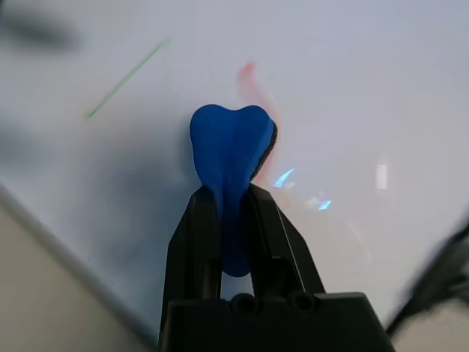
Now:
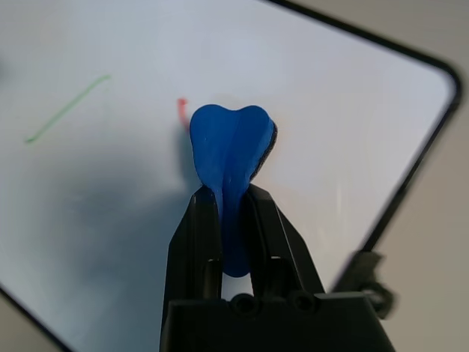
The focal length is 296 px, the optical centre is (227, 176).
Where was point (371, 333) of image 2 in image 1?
on the gripper
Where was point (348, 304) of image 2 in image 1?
on the gripper
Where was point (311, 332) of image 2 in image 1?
on the gripper
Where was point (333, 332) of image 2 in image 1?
on the gripper
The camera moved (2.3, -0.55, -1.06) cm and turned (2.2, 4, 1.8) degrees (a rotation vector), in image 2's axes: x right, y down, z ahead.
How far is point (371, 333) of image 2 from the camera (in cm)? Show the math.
Match in image 1: it moves with the camera, so can't triangulate
Estimated depth ≈ 6.3 cm
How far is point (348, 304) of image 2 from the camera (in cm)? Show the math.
Match in image 1: it moves with the camera, so can't triangulate
Estimated depth ≈ 6.8 cm
